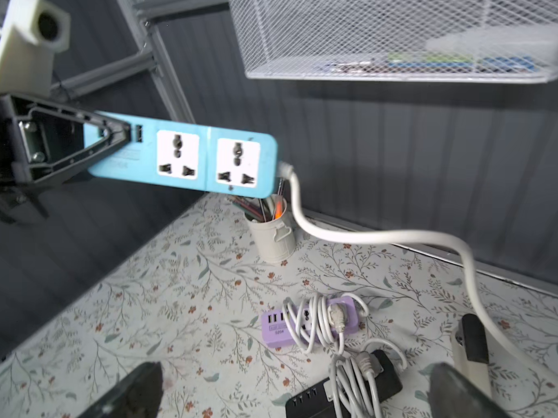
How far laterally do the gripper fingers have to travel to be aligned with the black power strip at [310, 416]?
Should be 1.6 centimetres to the right.

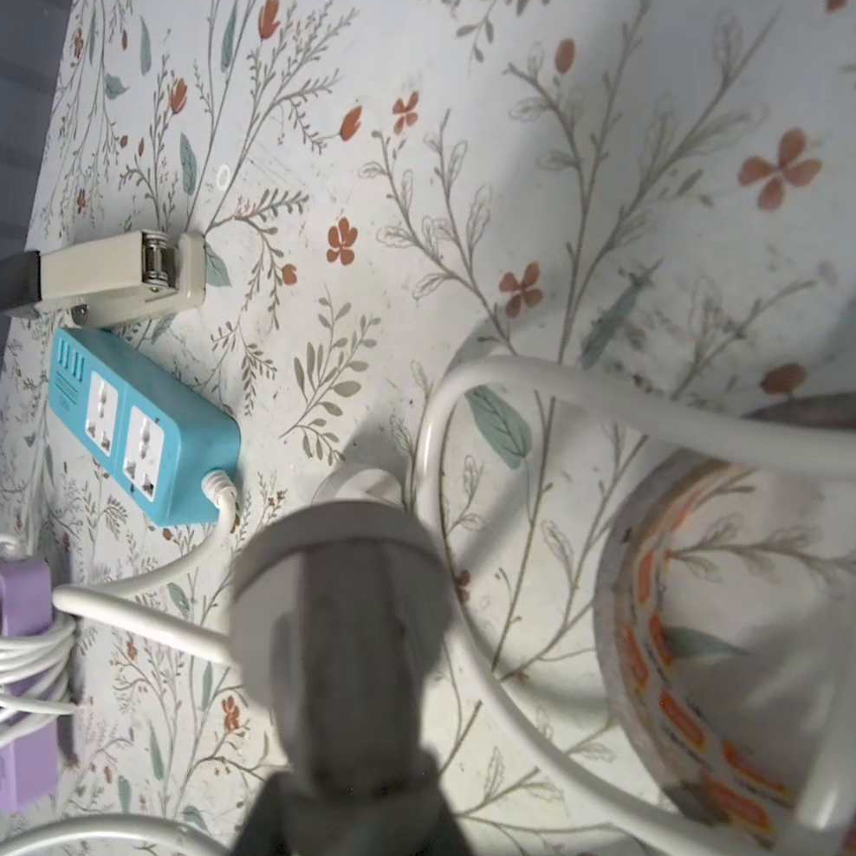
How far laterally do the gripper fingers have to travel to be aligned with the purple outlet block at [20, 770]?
Should be 22.6 centimetres to the left.

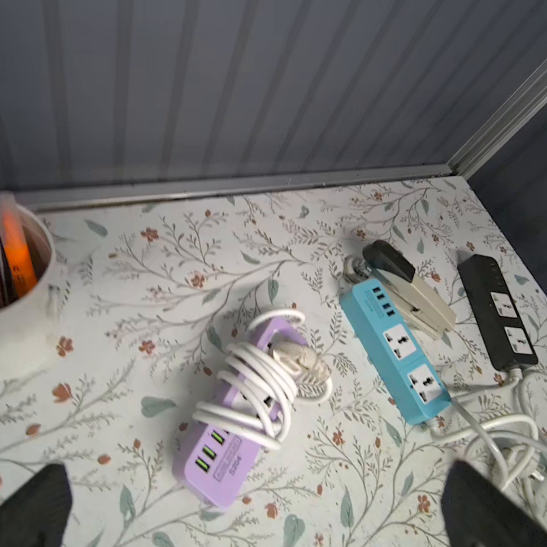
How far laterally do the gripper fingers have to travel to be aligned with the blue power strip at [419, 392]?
Should be 18.2 centimetres to the right.

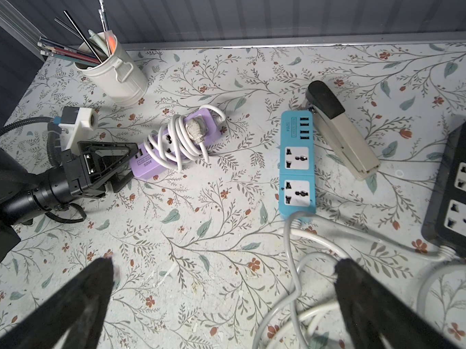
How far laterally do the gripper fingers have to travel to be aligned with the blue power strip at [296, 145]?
Should be 10.4 centimetres to the right.

